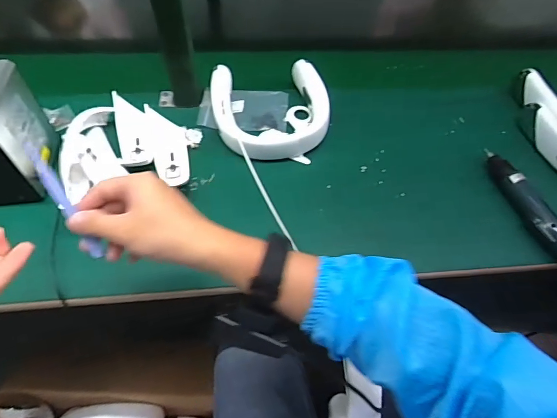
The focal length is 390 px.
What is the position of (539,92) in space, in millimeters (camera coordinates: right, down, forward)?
(450, -200, 655)

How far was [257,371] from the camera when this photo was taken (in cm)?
57.4

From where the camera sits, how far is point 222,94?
65.8cm

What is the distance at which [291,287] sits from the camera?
1.099ft

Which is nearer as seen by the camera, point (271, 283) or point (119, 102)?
point (271, 283)

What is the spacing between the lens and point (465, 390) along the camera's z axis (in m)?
0.28

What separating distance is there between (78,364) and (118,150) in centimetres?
49.3

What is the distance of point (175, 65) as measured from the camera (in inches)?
24.64

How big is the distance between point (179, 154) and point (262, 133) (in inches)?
5.38

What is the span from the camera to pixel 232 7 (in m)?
2.27

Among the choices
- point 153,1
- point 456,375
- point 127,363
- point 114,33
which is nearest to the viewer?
point 456,375

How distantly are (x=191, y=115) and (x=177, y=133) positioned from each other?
0.06 m

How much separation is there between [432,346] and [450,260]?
22.64 inches

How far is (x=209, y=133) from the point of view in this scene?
0.66m

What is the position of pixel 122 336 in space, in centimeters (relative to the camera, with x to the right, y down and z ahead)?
(-32.8, 26.9, 84.1)

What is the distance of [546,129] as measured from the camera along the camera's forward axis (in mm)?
626

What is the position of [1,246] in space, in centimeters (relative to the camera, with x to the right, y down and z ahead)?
(-25.2, 3.4, 36.8)

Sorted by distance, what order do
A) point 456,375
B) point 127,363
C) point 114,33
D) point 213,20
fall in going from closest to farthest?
point 456,375
point 127,363
point 213,20
point 114,33

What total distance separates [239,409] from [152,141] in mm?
427

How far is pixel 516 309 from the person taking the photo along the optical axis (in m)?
1.09

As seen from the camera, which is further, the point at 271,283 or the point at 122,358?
the point at 122,358

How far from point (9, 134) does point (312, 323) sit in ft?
1.48

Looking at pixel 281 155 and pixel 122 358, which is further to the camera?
pixel 122 358
